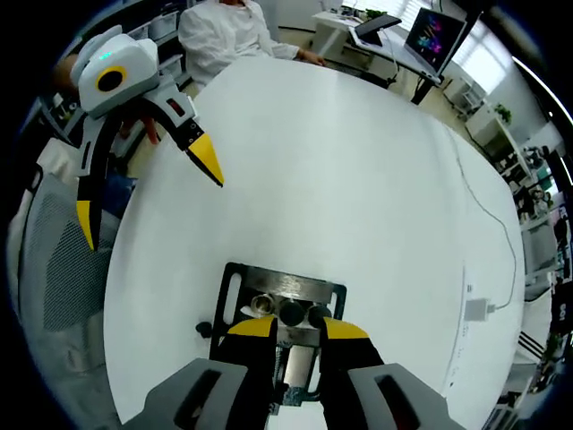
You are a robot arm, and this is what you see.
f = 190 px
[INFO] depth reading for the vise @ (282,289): 158 mm
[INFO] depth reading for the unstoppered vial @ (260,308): 147 mm
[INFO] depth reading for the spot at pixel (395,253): 233 mm
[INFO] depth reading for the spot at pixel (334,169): 257 mm
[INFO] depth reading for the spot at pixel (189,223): 205 mm
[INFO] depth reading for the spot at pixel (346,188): 250 mm
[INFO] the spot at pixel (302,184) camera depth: 241 mm
